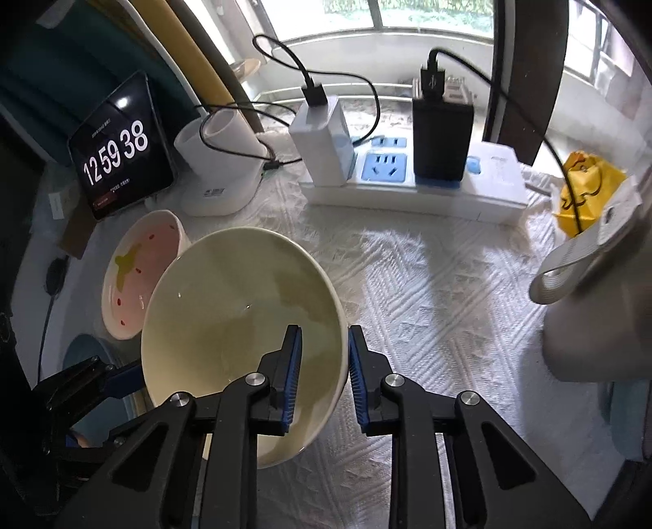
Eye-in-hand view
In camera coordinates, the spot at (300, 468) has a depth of 13.0 cm.
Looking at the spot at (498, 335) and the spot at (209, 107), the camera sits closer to the spot at (498, 335).
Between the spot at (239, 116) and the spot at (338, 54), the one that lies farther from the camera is the spot at (338, 54).
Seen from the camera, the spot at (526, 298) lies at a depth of 13.5 cm.
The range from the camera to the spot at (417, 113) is 12.1 cm.
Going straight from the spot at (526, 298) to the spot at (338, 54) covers 176.8 cm.
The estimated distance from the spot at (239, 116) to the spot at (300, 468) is 30.5 cm.
